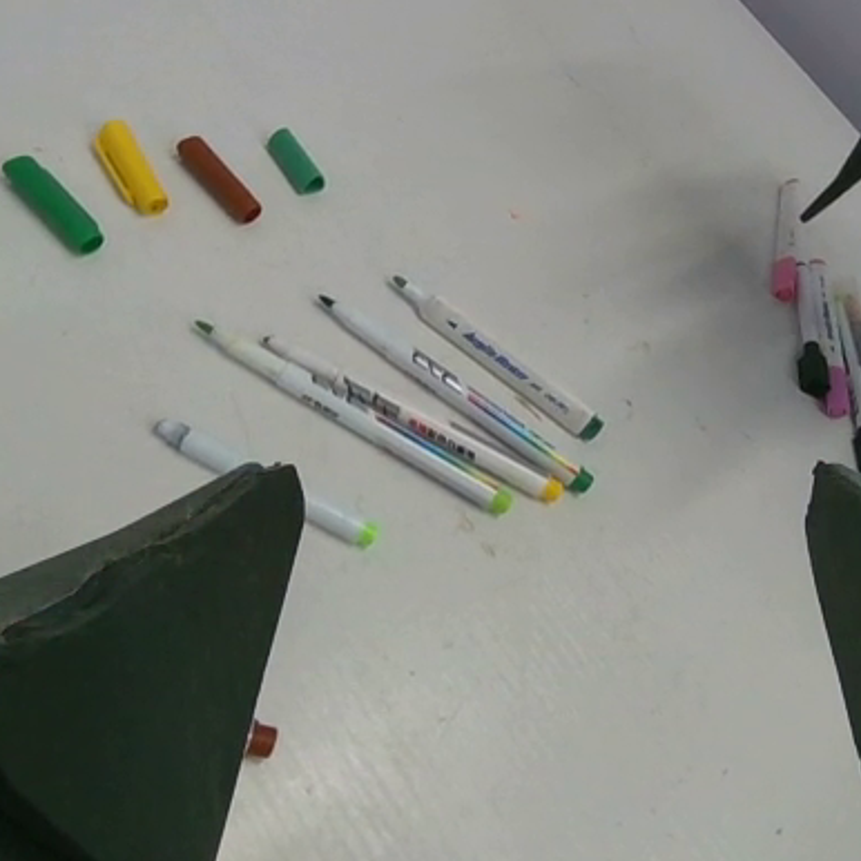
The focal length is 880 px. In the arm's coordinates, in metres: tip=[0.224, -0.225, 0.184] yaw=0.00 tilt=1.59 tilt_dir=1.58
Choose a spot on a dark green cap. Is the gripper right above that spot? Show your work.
Dark green cap: at (34, 181)
Going straight down, the gripper lands at: (287, 753)
Error right in the image ~ -0.135 m
Error up in the image ~ 0.173 m
Image right, in the arm's axes = (cos(yaw), sin(yaw)) = (cos(0.00), sin(0.00)) = (1.000, 0.000)
Image up, in the arm's axes = (-sin(yaw), cos(yaw)) = (0.000, 1.000)
Move = error right * image right + error up * image up = -0.135 * (1.000, 0.000) + 0.173 * (0.000, 1.000) = (-0.135, 0.173) m
Goal = tip + move = (0.224, -0.225) + (-0.135, 0.173) = (0.089, -0.052) m
Length of the move = sqrt((-0.135)**2 + 0.173**2) = 0.219 m
Lined up (within 0.02 m)? 0.219 >= 0.02, so no
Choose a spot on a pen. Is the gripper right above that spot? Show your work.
Pen: at (266, 364)
Going straight down, the gripper lands at: (287, 753)
Error right in the image ~ -0.038 m
Error up in the image ~ 0.130 m
Image right, in the arm's axes = (cos(yaw), sin(yaw)) = (cos(0.00), sin(0.00)) = (1.000, 0.000)
Image up, in the arm's axes = (-sin(yaw), cos(yaw)) = (0.000, 1.000)
Move = error right * image right + error up * image up = -0.038 * (1.000, 0.000) + 0.130 * (0.000, 1.000) = (-0.038, 0.130) m
Goal = tip + move = (0.224, -0.225) + (-0.038, 0.130) = (0.186, -0.095) m
Length of the move = sqrt((-0.038)**2 + 0.130**2) = 0.135 m
Lined up (within 0.02 m)? 0.135 >= 0.02, so no
